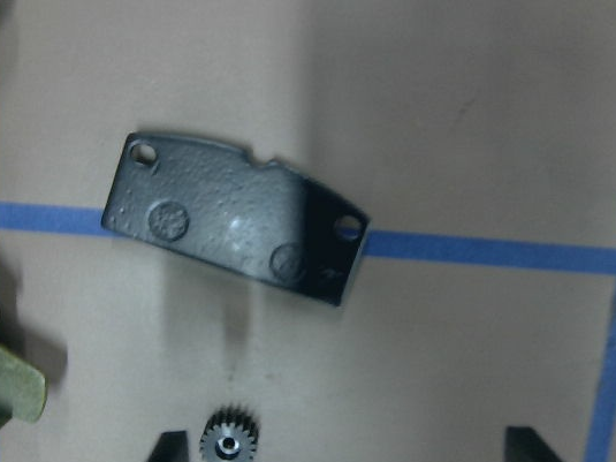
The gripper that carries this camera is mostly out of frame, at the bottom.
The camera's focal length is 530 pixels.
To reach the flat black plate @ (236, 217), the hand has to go left.
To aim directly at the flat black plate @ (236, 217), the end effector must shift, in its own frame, up.
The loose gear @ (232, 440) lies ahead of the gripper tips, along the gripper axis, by 4.8 centimetres.
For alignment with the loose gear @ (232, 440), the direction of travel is left.
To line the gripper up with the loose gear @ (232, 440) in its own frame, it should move 4.1 centimetres left and 2.3 centimetres down.
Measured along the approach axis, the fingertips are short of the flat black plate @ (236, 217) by 3.4 centimetres.
